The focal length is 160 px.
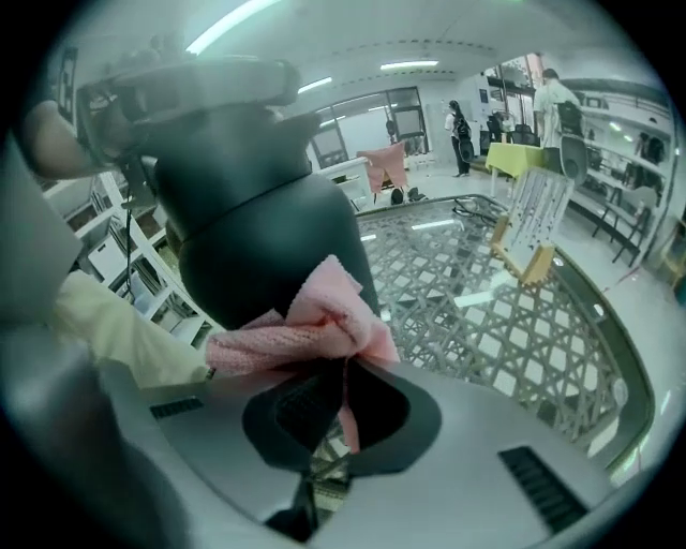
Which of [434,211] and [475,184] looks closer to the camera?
[434,211]

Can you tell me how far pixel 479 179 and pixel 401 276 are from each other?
373.1cm

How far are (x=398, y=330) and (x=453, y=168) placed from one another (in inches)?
199.59

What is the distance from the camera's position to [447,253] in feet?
0.877

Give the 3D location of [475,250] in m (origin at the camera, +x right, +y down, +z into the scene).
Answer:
(0.233, -0.047, 0.249)

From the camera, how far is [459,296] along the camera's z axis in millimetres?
200

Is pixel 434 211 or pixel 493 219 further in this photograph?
pixel 434 211

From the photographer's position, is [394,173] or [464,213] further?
[394,173]

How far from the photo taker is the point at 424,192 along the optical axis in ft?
7.915

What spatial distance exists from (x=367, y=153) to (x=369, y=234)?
1875 millimetres

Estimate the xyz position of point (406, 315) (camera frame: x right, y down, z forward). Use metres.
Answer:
(0.079, 0.053, 0.207)

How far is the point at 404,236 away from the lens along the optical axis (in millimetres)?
347

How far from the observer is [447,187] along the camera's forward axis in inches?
93.30

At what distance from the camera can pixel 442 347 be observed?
16.1 cm

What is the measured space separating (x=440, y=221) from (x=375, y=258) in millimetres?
197

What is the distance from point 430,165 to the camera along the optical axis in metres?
3.948

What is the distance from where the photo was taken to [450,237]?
296 millimetres

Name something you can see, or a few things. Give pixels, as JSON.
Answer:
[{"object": "kettle", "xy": [258, 216]}, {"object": "cloth", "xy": [312, 323]}]
